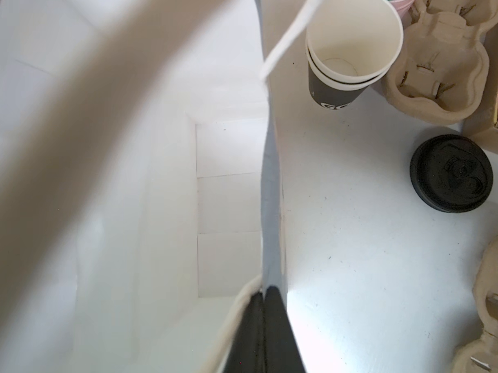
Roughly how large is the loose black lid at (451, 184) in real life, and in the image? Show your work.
Real span ≈ 8.7 cm
Endpoints: (451, 134), (451, 212)
Span in the image = 212 − 134 = 78 px
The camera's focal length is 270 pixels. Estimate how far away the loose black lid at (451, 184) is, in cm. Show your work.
Distance from the camera = focal length × real span ÷ span in the image = 270 × 8.7 ÷ 78 = 30.1 cm
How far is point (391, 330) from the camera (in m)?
0.316
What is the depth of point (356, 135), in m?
0.363
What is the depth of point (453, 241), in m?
0.330
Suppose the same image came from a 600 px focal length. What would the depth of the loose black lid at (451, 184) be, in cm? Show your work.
Distance from the camera = focal length × real span ÷ span in the image = 600 × 8.7 ÷ 78 = 66.9 cm
